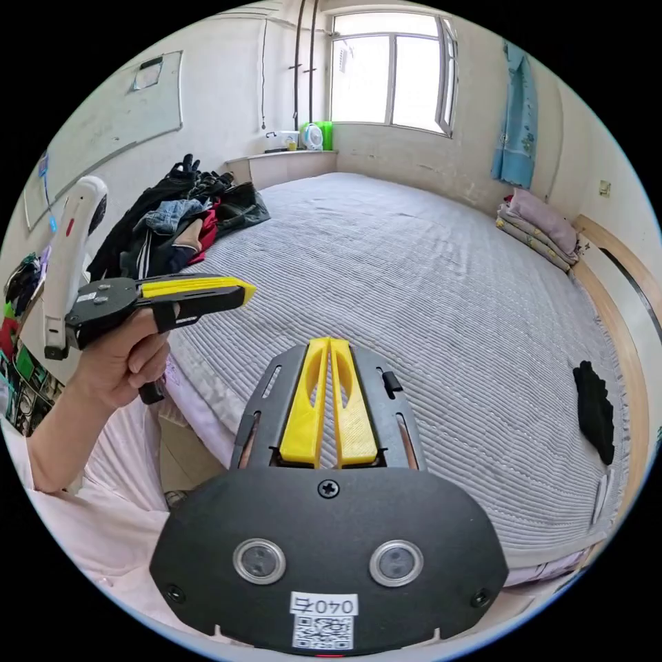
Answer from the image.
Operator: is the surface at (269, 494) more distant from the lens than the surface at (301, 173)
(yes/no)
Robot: No
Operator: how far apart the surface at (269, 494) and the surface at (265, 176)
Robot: 90.4 in
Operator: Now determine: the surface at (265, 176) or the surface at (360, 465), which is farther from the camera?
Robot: The surface at (265, 176)
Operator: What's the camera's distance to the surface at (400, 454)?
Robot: 2.2 in
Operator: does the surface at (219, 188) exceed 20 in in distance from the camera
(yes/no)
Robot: Yes
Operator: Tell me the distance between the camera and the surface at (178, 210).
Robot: 20.1 in
